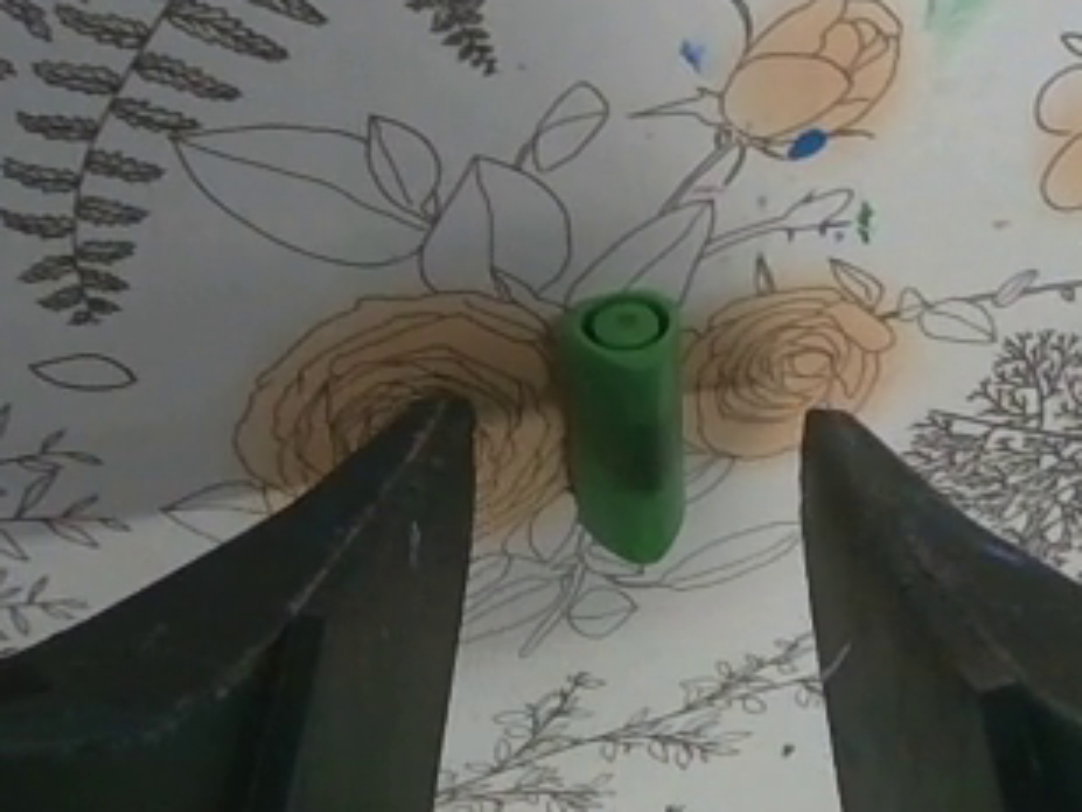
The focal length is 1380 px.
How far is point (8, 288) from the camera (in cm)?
12.6
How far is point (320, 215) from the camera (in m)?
0.13
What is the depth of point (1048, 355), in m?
0.17
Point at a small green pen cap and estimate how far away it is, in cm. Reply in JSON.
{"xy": [614, 341], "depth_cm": 14.1}
